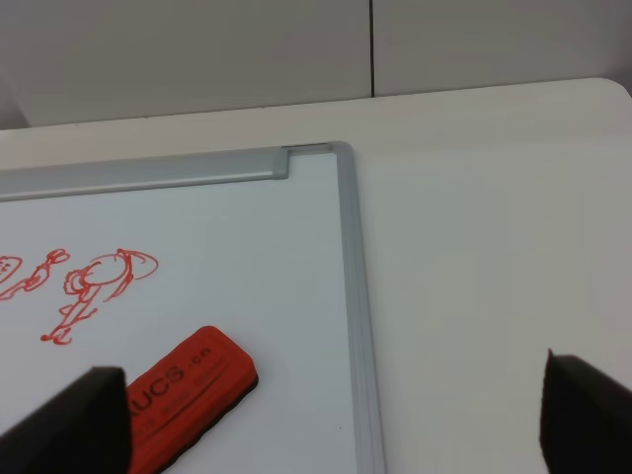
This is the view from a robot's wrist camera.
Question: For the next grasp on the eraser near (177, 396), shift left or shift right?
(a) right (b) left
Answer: b

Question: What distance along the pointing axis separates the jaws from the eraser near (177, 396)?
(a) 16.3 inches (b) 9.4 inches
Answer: b

